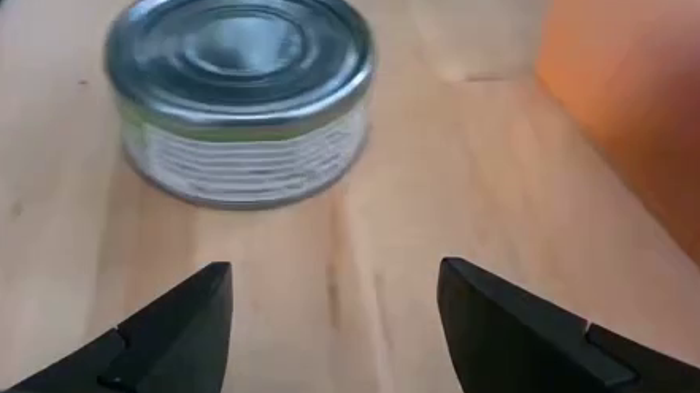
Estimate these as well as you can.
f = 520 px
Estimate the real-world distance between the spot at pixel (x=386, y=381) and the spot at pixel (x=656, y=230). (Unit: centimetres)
It's about 9.9 cm.
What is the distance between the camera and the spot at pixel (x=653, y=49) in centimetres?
I'd say 15.7 cm.
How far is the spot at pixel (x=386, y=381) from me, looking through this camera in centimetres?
Its depth is about 12.3 cm.
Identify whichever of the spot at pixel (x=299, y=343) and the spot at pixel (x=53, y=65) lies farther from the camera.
The spot at pixel (x=53, y=65) is more distant.
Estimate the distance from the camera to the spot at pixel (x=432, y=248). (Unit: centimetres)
About 15.1 cm.
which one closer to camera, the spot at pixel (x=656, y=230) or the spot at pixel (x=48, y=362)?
I'd say the spot at pixel (x=48, y=362).
